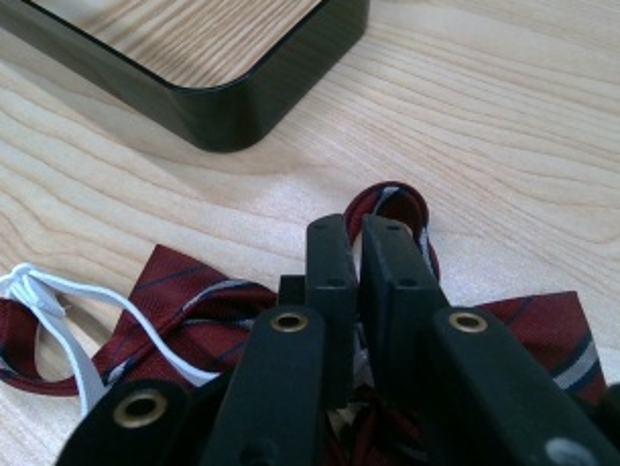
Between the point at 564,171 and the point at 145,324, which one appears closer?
the point at 145,324

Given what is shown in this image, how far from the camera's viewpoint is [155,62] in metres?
0.169

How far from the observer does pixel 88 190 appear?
0.502 feet

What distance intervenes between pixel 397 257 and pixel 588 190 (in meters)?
0.094

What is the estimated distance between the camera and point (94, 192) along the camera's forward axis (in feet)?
0.501

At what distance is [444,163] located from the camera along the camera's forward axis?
14.9 cm

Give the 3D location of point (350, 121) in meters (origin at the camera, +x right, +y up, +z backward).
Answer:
(0.015, 0.040, -0.160)

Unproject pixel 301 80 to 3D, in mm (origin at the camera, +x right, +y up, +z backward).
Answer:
(-3, 54, -157)

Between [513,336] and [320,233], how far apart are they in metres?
0.046

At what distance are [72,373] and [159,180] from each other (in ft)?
0.218

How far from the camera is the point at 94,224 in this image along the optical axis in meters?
0.147

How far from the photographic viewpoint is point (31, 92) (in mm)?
177

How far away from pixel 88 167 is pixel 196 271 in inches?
2.64

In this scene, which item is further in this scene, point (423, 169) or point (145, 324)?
point (423, 169)

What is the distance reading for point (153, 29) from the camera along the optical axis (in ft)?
0.582

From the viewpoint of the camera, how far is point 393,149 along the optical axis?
15.3 centimetres

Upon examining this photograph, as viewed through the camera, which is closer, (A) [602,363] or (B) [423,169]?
(A) [602,363]

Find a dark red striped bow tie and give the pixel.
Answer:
[181,300]
